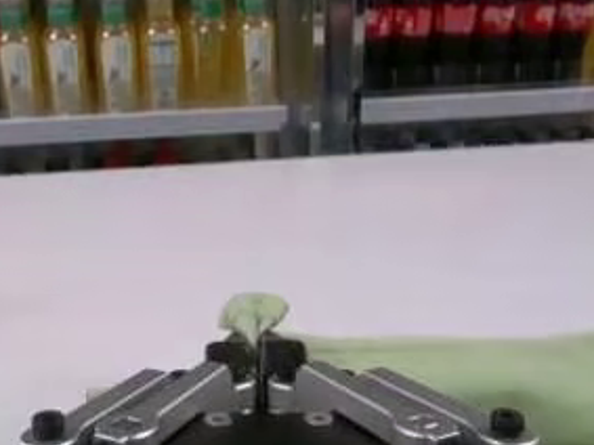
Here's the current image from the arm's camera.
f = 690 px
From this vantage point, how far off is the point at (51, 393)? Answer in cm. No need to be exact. Around 30cm.
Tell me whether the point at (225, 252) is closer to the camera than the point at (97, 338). No
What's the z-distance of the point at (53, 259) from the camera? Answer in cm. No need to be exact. 42cm, roughly.
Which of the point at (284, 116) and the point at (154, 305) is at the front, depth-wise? That's the point at (154, 305).
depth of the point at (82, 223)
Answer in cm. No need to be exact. Close to 47cm.
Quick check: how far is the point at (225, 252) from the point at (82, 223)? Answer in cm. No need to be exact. About 11cm, straight-line.
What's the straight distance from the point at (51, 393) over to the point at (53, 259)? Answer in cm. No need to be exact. Around 13cm.
